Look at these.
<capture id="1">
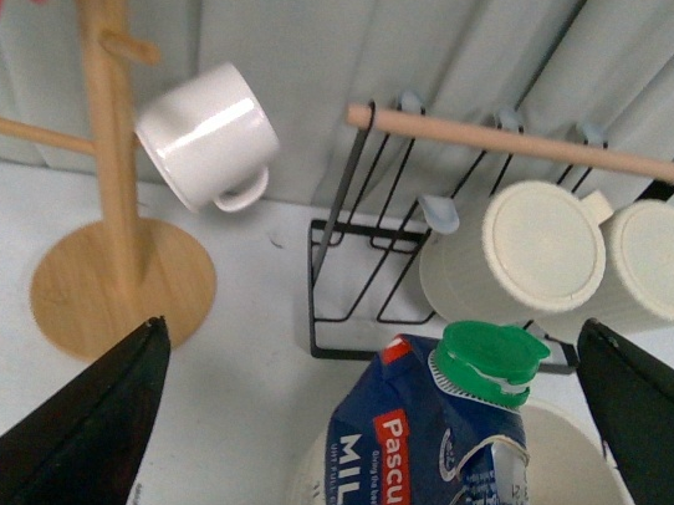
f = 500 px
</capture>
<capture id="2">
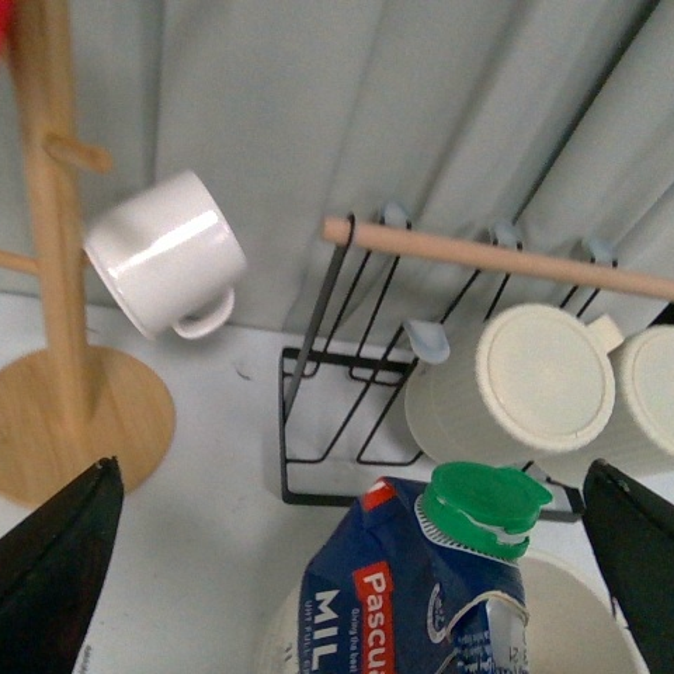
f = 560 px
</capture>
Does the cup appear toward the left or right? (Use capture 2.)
left
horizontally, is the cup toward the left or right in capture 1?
left
